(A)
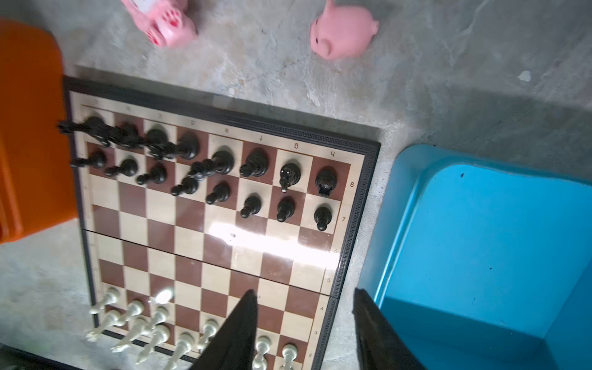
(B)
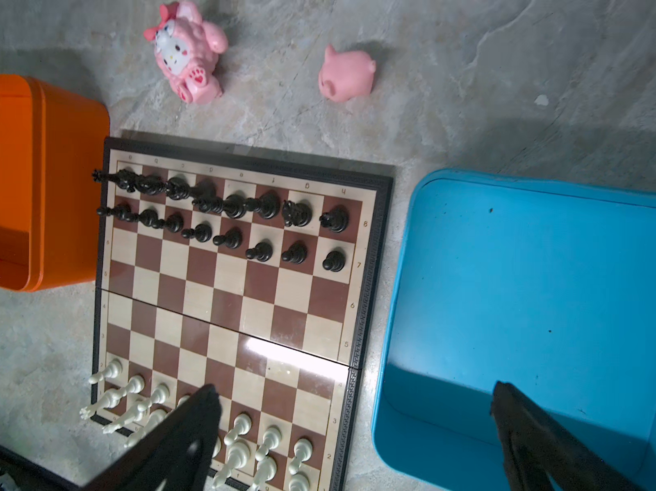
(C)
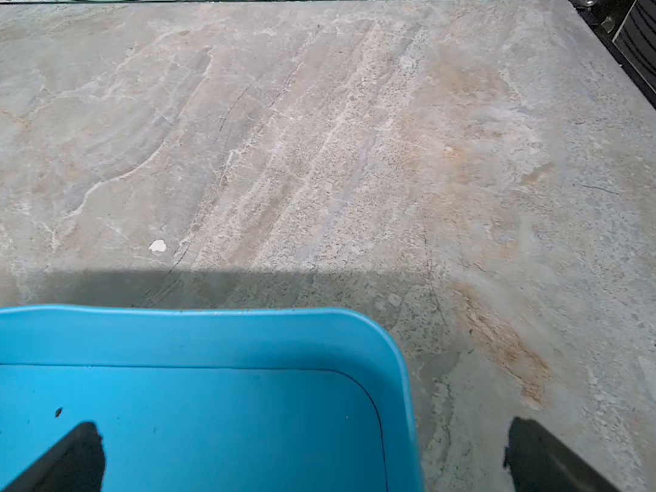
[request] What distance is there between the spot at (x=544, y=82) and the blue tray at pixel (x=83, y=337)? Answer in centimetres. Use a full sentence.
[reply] Measured in 3D, the distance from the spot at (x=544, y=82) to the blue tray at pixel (x=83, y=337) is 31.6 cm.
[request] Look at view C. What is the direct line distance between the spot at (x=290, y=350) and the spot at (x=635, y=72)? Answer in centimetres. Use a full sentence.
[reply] In the real scene, the spot at (x=290, y=350) and the spot at (x=635, y=72) are separated by 32.1 cm, point to point.
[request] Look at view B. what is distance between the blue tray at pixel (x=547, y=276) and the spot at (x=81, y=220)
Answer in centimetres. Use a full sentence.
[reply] The actual distance between the blue tray at pixel (x=547, y=276) and the spot at (x=81, y=220) is close to 41.9 cm.
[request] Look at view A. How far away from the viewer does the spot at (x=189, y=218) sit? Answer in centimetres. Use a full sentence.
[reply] The estimated depth of the spot at (x=189, y=218) from the camera is 20.5 cm.
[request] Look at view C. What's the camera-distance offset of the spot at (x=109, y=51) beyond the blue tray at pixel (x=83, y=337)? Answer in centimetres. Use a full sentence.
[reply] The spot at (x=109, y=51) sits deeper in the scene than the blue tray at pixel (x=83, y=337), by 15.9 cm.
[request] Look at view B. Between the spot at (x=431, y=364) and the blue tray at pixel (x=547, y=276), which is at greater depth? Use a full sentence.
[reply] Comparing the blue tray at pixel (x=547, y=276) and the spot at (x=431, y=364), the more distant object is the spot at (x=431, y=364).
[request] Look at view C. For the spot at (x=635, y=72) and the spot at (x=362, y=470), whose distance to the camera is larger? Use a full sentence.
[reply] Comparing how far the spot at (x=635, y=72) and the spot at (x=362, y=470) are from the camera, the farther is the spot at (x=635, y=72).
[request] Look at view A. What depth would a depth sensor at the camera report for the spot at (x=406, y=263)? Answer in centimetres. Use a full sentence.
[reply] Relative to the camera, the spot at (x=406, y=263) sits at a depth of 20.3 cm.
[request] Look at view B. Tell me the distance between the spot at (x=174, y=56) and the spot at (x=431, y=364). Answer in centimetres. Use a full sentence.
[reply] Taking depth into account, the spot at (x=174, y=56) and the spot at (x=431, y=364) are 31.0 cm apart.
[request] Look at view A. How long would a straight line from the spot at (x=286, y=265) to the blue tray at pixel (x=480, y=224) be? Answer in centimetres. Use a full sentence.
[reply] As the crow flies, the spot at (x=286, y=265) to the blue tray at pixel (x=480, y=224) is 17.9 cm.
